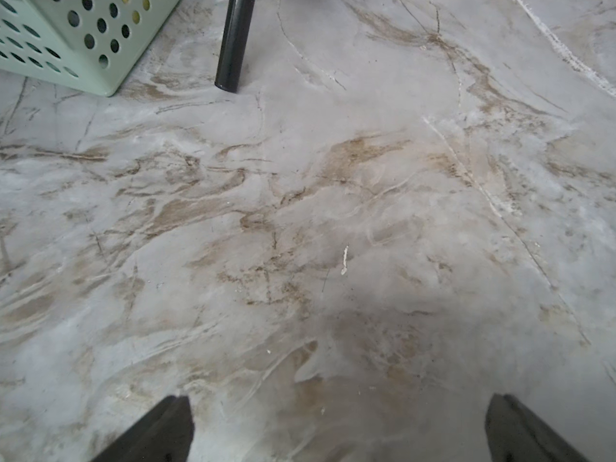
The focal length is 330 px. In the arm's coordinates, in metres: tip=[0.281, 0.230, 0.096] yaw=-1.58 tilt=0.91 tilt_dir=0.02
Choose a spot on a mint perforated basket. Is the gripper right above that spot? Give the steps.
Mint perforated basket: pixel (63, 26)
Where the gripper would land: (348, 404)
Offset right in the picture ~ -0.168 m
Offset up in the picture ~ 0.186 m
Picture right, in the arm's axes = (cos(yaw), sin(yaw)) = (cos(-1.58), sin(-1.58)) = (-0.009, -1.000)
Picture up, in the arm's axes = (-sin(yaw), cos(yaw)) = (1.000, -0.009)
Move = offset right * picture right + offset up * picture up = -0.168 * (-0.009, -1.000) + 0.186 * (1.000, -0.009) = (0.188, 0.166) m
Target = tip + move = (0.281, 0.230) + (0.188, 0.166) = (0.469, 0.396) m
Length of the move = sqrt(0.188**2 + 0.166**2) = 0.251 m
Lined up (within 0.02 m)? 0.251 >= 0.02, so no
